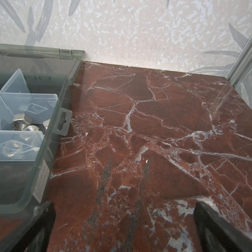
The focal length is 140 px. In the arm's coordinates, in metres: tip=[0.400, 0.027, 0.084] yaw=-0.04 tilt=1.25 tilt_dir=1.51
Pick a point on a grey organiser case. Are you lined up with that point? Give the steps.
Grey organiser case: at (48, 152)
Where the gripper would land if lowered straight down: (115, 233)
Offset right in the image ≈ -0.080 m
Offset up in the image ≈ 0.064 m
Image right, in the arm's axes = (cos(yaw), sin(yaw)) = (cos(-0.04), sin(-0.04)) = (0.999, -0.040)
Image up, in the arm's axes = (-sin(yaw), cos(yaw)) = (0.040, 0.999)
Move = offset right × image right + offset up × image up = -0.080 × (0.999, -0.040) + 0.064 × (0.040, 0.999) = (-0.077, 0.067) m
New position = tip + move = (0.400, 0.027) + (-0.077, 0.067) = (0.323, 0.094) m
Distance to move = √((-0.077)² + 0.067²) = 0.102 m
Lined up (within 0.02 m)? 0.102 ≥ 0.02, so no
